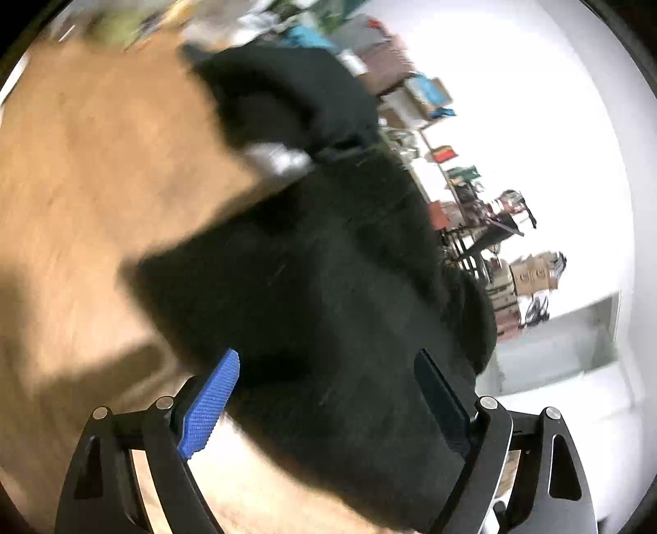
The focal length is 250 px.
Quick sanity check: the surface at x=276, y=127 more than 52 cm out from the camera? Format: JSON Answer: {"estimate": false}
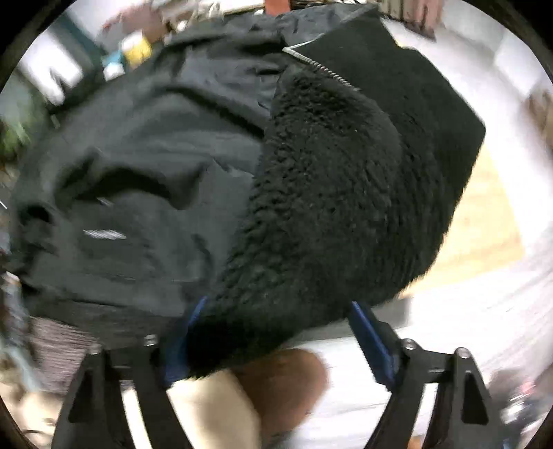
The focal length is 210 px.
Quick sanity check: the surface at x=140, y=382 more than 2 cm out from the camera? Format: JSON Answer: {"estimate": true}
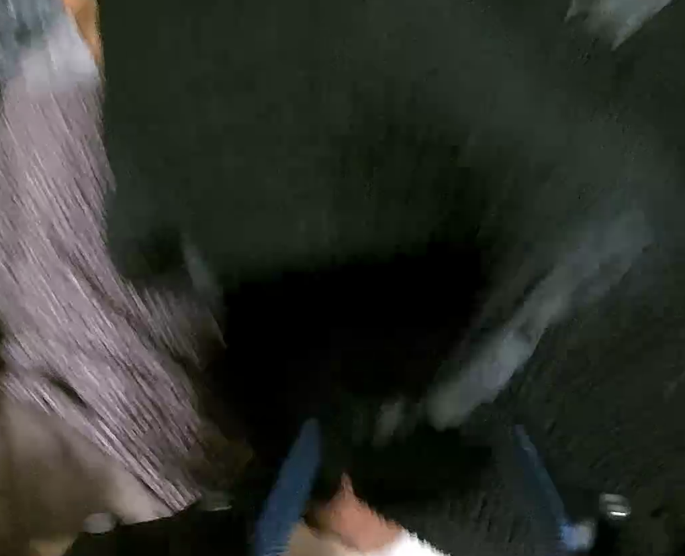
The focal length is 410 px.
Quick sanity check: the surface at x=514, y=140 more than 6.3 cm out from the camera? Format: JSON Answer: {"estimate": true}
